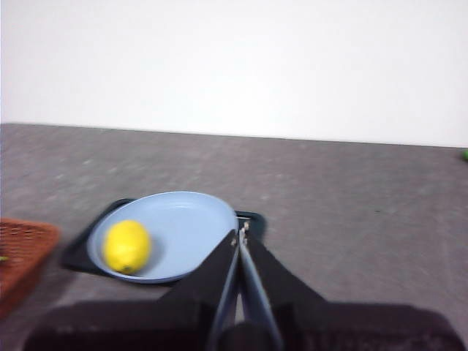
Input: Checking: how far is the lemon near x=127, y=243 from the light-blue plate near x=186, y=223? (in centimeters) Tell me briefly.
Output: 12.2 cm
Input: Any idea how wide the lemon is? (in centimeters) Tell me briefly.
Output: Just about 5.7 cm.
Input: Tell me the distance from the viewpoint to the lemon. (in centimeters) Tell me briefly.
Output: 40.0 cm.
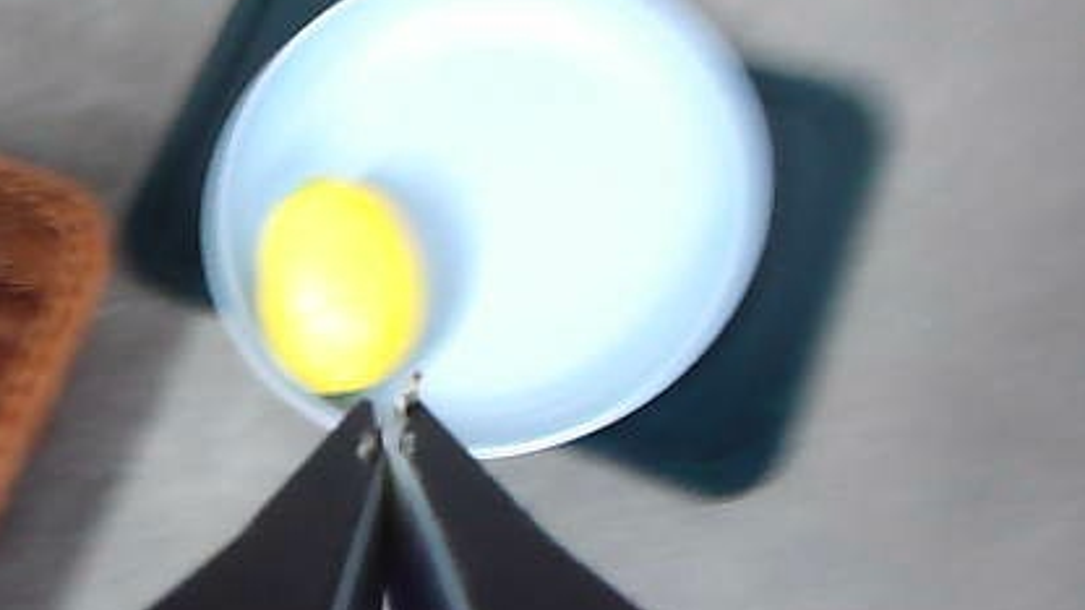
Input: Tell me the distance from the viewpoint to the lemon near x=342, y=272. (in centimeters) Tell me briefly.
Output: 39.0 cm.
